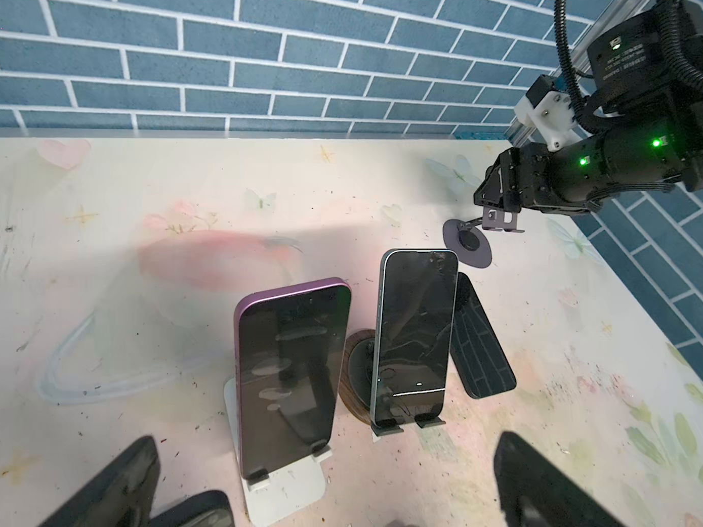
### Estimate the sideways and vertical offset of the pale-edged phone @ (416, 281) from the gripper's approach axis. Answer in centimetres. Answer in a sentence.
Move the gripper 7.3 cm to the right and 6.2 cm down.

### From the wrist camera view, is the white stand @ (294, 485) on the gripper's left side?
yep

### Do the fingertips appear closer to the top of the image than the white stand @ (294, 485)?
Yep.

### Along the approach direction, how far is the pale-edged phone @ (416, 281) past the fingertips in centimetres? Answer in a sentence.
The along-axis distance from the fingertips to the pale-edged phone @ (416, 281) works out to 17.2 cm.

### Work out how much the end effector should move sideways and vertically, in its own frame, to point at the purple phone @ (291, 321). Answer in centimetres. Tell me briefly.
Go 2.0 cm to the left and 3.5 cm down.

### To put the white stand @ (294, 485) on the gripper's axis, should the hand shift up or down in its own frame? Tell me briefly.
Shift down.

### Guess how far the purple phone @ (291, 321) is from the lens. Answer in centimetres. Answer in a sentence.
Looking through the camera, the purple phone @ (291, 321) is about 19.2 cm away.

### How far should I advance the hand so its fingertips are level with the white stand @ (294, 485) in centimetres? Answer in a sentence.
The axial distance from the jaws to the white stand @ (294, 485) is 10.5 cm.

